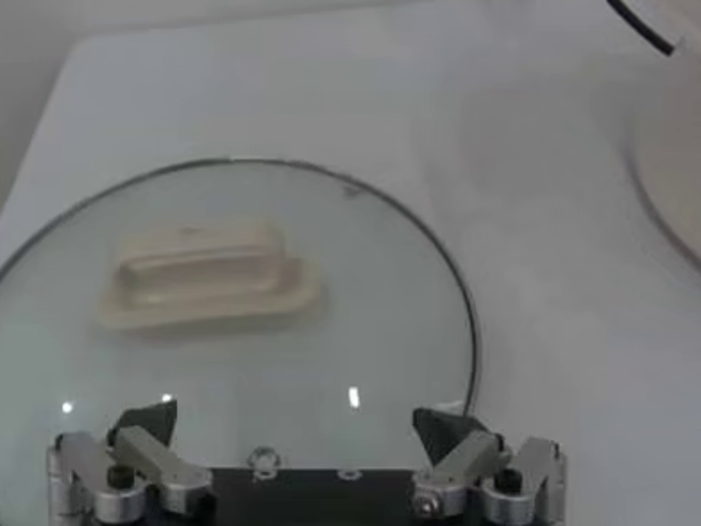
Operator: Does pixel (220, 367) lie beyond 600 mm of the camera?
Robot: no
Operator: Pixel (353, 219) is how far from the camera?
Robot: approx. 371 mm
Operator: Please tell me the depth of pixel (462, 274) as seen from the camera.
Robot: approx. 344 mm
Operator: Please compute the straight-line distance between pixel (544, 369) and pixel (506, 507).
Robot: approx. 169 mm
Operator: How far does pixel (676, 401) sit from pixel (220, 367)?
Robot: approx. 220 mm
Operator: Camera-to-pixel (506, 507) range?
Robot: approx. 151 mm
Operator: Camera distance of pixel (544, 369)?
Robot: approx. 310 mm
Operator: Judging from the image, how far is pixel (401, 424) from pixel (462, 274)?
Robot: approx. 101 mm
